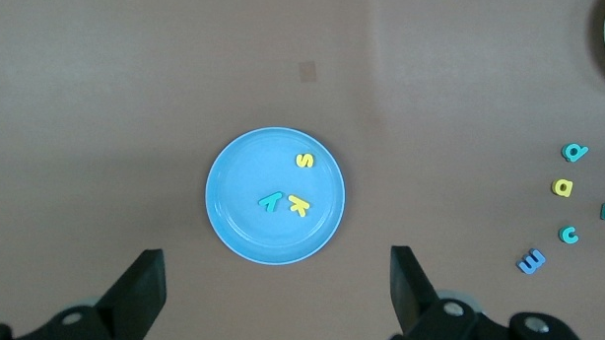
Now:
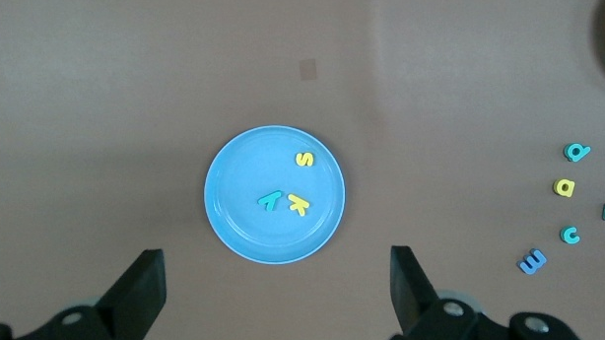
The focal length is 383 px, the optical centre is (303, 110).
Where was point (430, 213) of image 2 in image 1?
[429, 213]
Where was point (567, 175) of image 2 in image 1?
[565, 175]
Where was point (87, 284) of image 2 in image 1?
[89, 285]
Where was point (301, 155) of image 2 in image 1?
[301, 156]
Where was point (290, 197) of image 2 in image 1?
[290, 198]
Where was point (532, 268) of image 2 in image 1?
[531, 268]
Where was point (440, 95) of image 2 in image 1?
[439, 96]
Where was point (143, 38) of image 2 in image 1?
[144, 42]
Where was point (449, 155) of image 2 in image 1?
[448, 155]
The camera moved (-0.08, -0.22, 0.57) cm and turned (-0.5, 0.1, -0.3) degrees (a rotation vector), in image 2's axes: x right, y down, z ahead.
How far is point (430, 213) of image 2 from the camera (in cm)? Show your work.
In image 1: (429, 213)
Lens distortion: small
With the camera's turn undone = (429, 213) rotated by (0.5, -0.1, 0.3) degrees = (427, 210)
Disparity in x = 427 - 430 = -3 px, too small to triangulate
Estimated depth ≈ 56.6 cm
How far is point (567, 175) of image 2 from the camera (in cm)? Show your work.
In image 1: (565, 175)
Lens distortion: small
With the camera's turn undone = (565, 175) rotated by (0.5, -0.1, 0.3) degrees = (563, 173)
Disparity in x = 563 - 567 = -4 px, too small to triangulate
Estimated depth ≈ 56.6 cm
